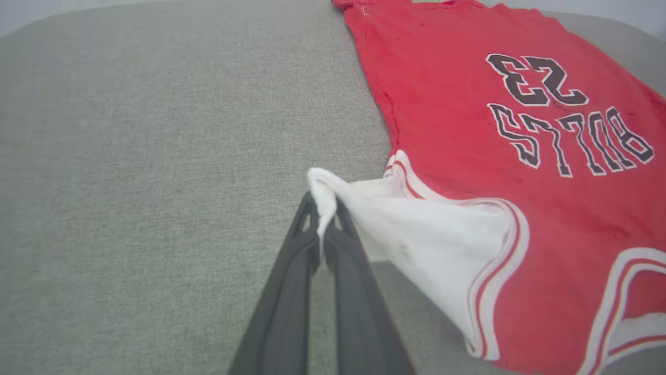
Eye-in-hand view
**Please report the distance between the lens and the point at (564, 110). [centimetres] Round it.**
23 cm

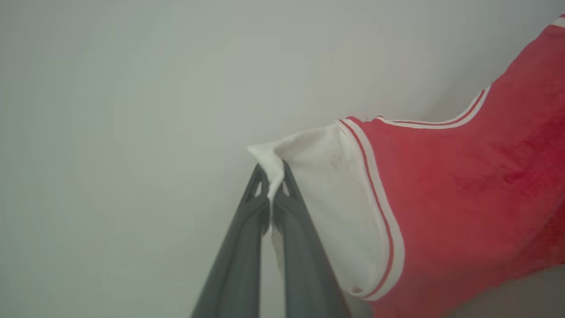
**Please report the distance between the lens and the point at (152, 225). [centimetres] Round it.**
31 cm

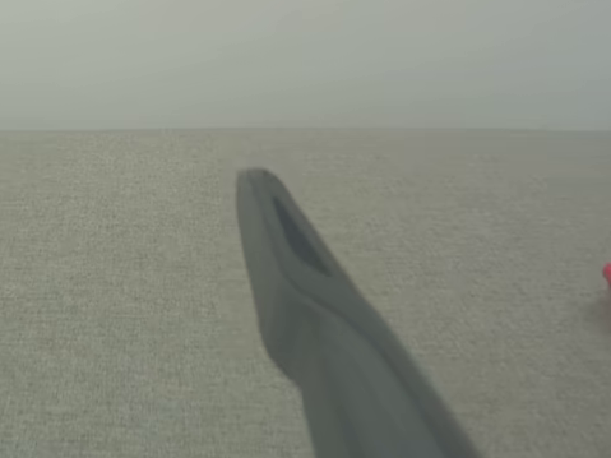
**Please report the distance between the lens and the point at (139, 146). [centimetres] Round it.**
43 cm

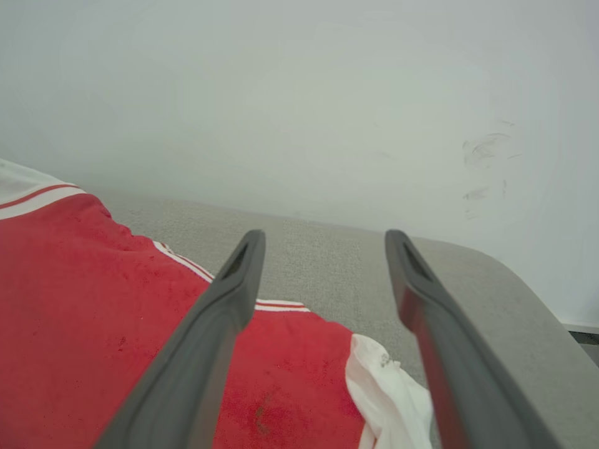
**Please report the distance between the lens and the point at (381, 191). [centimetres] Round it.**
60 cm

